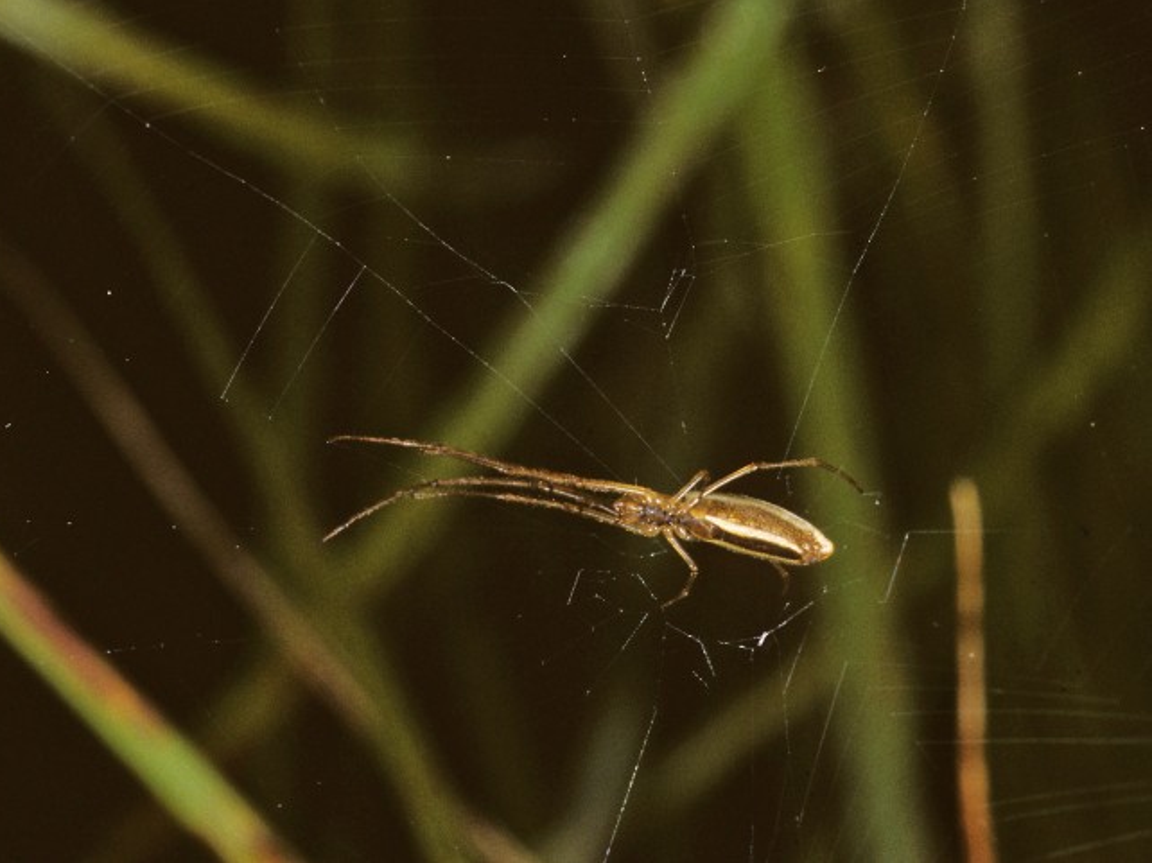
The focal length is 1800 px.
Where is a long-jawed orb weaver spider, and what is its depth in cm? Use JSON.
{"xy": [637, 506], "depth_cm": 7.8}
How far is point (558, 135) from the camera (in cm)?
8.4
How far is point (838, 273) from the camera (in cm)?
8.6
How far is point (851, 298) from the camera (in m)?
0.087
